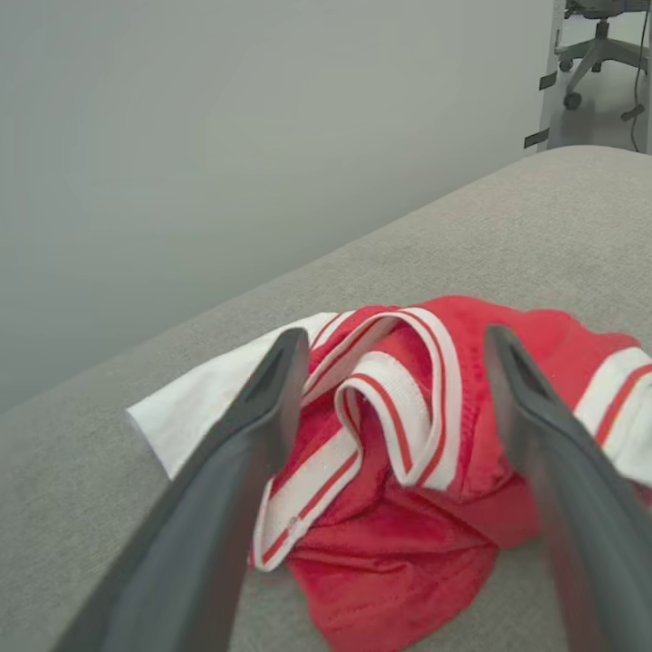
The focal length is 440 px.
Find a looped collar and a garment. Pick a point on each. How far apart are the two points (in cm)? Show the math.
Looped collar: pixel (389, 399), depth ≈ 15.1 cm
Garment: pixel (389, 544), depth ≈ 16.6 cm
Difference across the image ≈ 5.8 cm
Depth difference = 16.6 − 15.1 = 1.5 cm
Total distance = √(difference across the image² + depth difference²) = √(5.8² + 1.5²) = 6.0 cm
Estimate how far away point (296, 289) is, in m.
0.336
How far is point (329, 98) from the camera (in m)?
0.494
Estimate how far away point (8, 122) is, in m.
0.352
